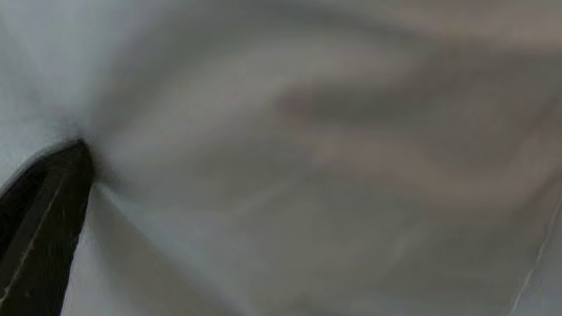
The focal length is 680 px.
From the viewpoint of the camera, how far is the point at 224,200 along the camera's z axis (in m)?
0.120

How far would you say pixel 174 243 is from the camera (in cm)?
12.8

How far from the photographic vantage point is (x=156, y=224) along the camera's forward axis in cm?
12.8

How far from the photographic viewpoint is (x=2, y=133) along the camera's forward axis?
130mm
